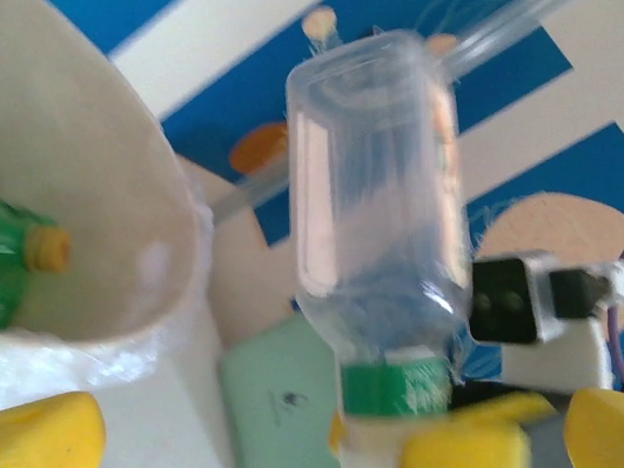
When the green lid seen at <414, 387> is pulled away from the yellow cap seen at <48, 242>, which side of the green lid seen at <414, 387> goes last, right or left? left
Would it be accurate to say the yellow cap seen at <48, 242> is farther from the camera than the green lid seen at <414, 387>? yes
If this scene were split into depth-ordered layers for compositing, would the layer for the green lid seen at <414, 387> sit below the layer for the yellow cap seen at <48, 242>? no
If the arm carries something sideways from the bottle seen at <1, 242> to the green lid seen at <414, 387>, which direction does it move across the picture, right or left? right
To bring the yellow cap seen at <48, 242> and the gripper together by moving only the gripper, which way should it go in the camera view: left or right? left
